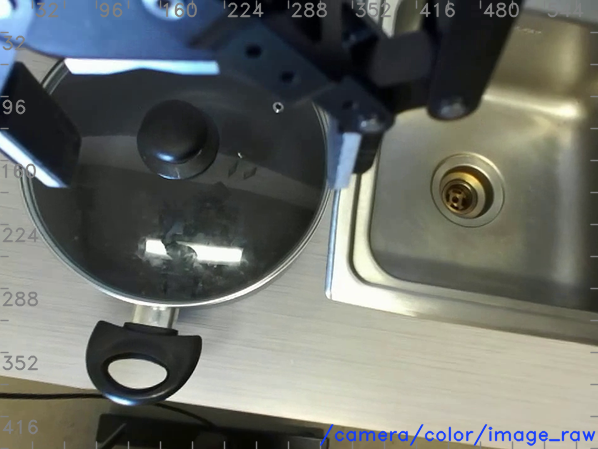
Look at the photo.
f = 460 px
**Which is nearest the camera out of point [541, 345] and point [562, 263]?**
point [541, 345]

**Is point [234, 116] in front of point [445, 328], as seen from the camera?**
yes

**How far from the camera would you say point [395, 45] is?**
0.116 meters

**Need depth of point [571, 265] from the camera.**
0.723 meters

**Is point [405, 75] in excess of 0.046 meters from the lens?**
yes

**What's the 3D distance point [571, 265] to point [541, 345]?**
0.271 meters

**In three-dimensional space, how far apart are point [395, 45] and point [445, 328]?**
0.442 meters

